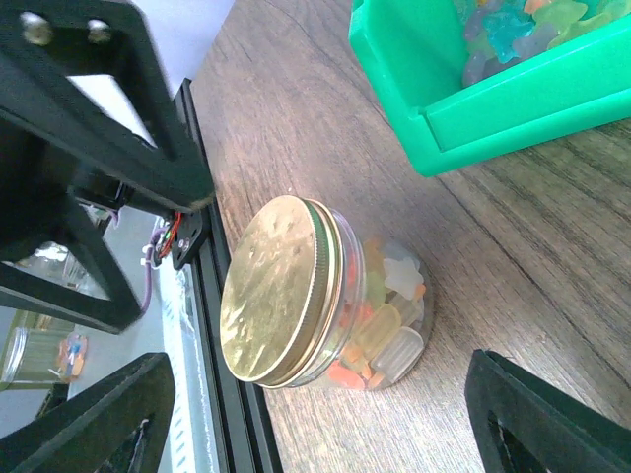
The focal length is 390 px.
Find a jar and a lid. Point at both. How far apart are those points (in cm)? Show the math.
Jar: at (327, 307), depth ≈ 14.0 cm
Lid: at (279, 301), depth ≈ 15.5 cm
Gap in the image plane ≈ 1.9 cm
Depth gap = 15.5 − 14.0 = 1.5 cm
Distance = √(gap in the image plane² + depth gap²) = √(1.9² + 1.5²) = 2.4 cm
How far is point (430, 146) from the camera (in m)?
0.16
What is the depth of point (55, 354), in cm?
65.0
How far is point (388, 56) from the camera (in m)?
0.15
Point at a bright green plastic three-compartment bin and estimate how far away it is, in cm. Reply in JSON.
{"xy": [573, 88], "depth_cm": 12.2}
